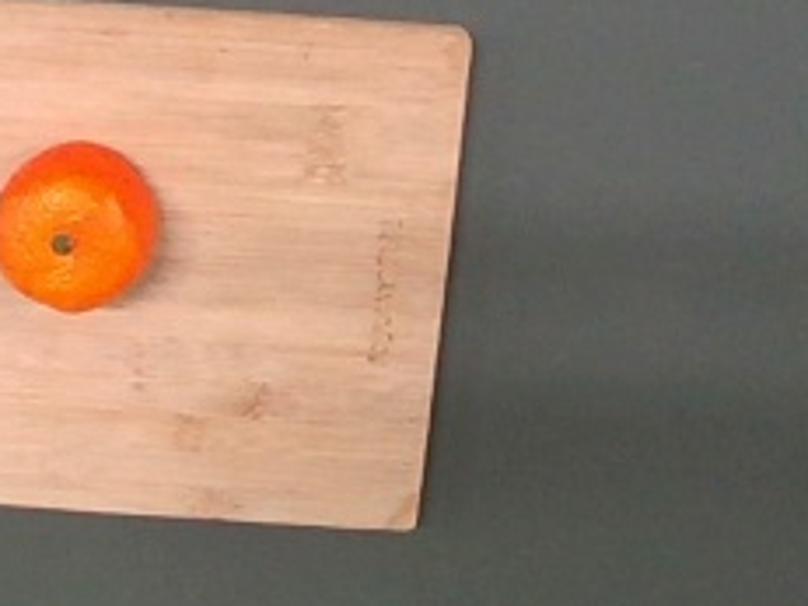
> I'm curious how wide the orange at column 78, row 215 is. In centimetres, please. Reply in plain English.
The true width of the orange at column 78, row 215 is 7.0 centimetres.
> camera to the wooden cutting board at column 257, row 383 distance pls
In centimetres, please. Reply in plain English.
The depth of the wooden cutting board at column 257, row 383 is 62.0 centimetres.
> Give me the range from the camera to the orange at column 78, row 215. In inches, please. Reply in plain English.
The distance between the lens and the orange at column 78, row 215 is 21.5 inches.
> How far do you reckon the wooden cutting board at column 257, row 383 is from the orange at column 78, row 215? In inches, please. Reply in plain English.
The segment joining the wooden cutting board at column 257, row 383 and the orange at column 78, row 215 has a length of 5.1 inches.
